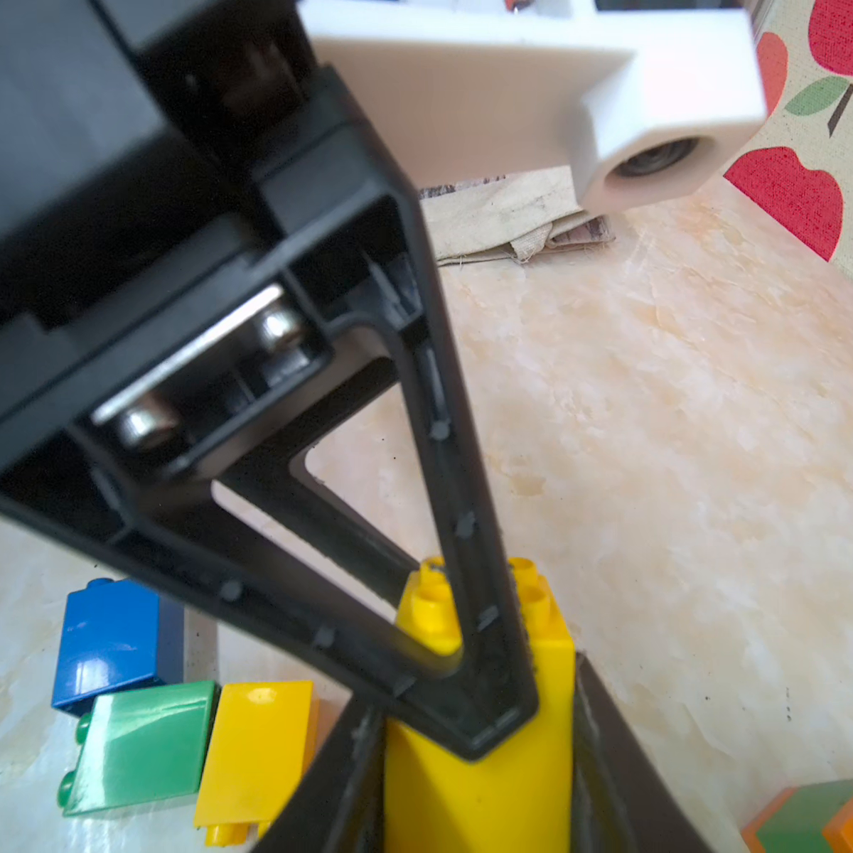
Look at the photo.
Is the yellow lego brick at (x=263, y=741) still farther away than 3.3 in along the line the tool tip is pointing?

Nope.

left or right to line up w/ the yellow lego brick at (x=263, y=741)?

left

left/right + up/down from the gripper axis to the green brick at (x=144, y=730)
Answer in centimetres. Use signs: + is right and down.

(-11.3, 7.6)

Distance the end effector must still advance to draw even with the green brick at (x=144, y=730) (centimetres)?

3.7

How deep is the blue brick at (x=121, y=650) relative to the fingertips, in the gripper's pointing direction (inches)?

2.3

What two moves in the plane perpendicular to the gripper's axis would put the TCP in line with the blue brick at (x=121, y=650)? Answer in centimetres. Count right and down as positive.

(-13.1, 6.5)

